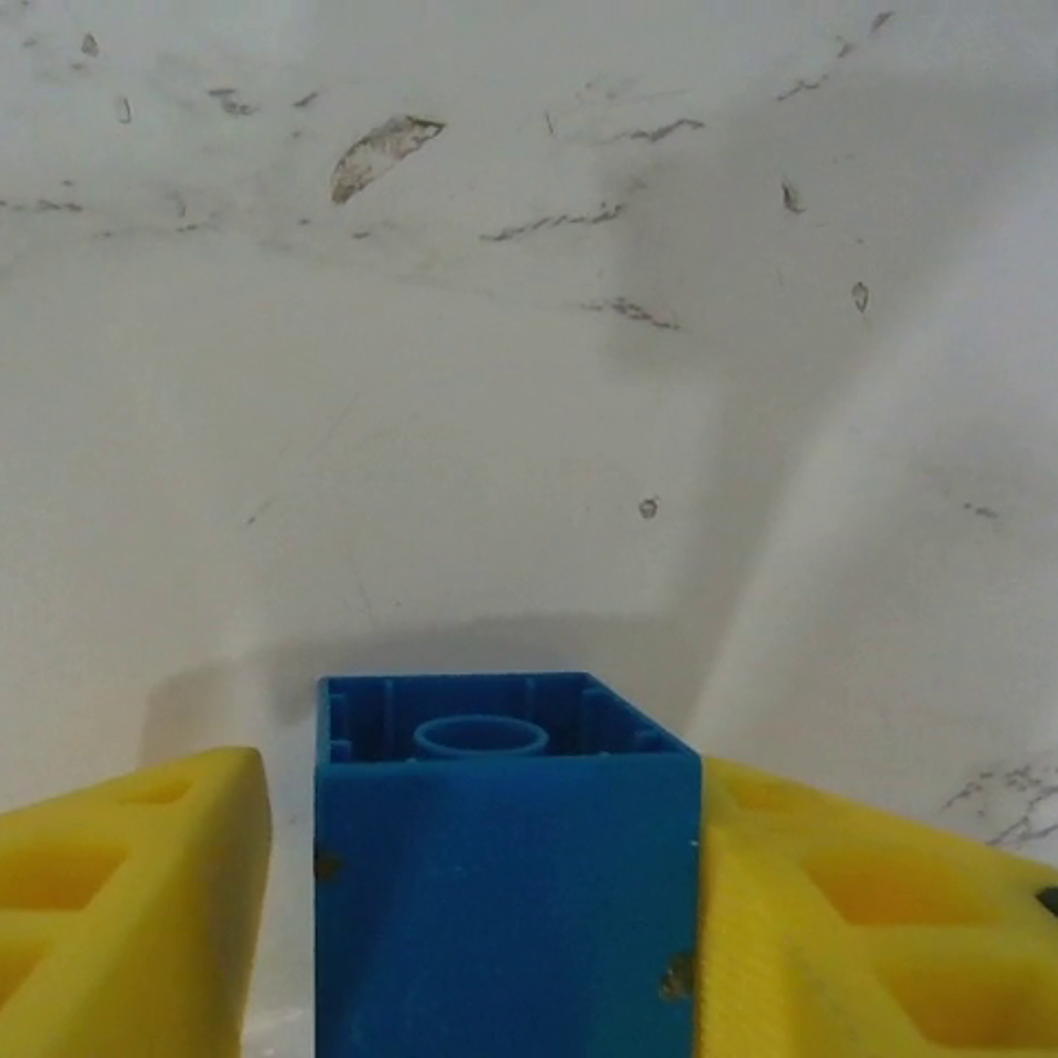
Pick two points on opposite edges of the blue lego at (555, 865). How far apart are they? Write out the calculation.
Actual size ≈ 3.2 cm
Opposite edges: (314, 865), (699, 865)
Apparent size = 699 - 314 = 385 px
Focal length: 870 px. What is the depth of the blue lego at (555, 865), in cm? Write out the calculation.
Depth = focal length × actual size / apparent size = 870 × 3.2 / 385 = 7.2 cm
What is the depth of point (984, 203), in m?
0.106
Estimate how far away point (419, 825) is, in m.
0.069
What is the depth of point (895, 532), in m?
0.106
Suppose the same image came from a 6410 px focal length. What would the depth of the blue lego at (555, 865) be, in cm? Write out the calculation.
Depth = focal length × actual size / apparent size = 6410 × 3.2 / 385 = 53.3 cm
